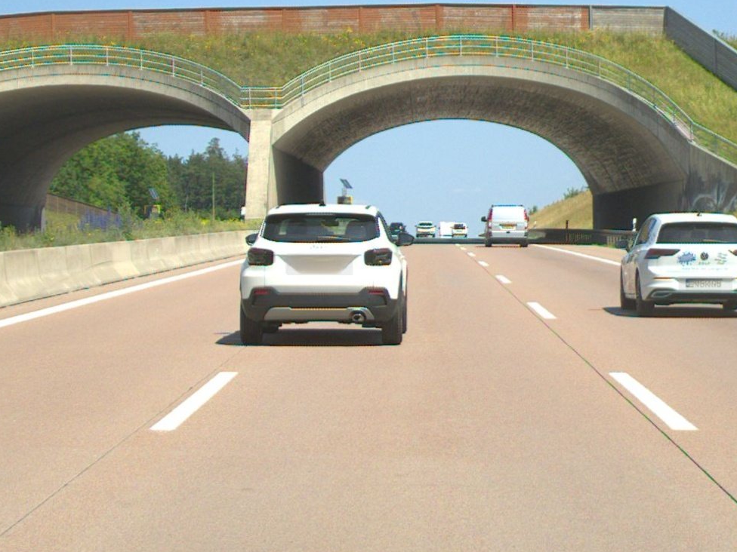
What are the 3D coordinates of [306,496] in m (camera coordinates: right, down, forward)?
(-0.31, 1.12, 13.25)

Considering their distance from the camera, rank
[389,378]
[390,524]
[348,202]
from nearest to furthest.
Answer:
[390,524] < [389,378] < [348,202]

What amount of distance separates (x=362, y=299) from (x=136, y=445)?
992cm

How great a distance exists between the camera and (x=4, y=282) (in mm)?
38151

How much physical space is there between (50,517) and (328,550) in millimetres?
1747

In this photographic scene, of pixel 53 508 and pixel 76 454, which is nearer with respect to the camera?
pixel 53 508

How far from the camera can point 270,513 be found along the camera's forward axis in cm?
1244

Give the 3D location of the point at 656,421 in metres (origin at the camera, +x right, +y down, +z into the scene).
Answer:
(1.98, 0.99, 17.74)

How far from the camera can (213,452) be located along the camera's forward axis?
607 inches

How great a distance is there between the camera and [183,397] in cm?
1987

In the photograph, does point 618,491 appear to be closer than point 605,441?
Yes

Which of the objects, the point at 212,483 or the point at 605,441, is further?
the point at 605,441

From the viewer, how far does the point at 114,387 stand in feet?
68.5

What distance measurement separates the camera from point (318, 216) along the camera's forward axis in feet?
85.3

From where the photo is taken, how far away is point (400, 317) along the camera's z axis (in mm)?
25913

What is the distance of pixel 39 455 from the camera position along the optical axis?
600 inches

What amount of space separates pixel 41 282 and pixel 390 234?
1611cm

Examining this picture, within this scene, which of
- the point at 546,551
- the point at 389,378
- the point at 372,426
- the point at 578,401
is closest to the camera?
the point at 546,551

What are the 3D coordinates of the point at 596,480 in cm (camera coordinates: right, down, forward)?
(123, 110, 1396)

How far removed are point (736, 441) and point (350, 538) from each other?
5.26m

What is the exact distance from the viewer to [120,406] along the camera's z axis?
19.0 metres

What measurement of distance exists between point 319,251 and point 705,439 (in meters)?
9.78

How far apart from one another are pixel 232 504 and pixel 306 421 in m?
4.73
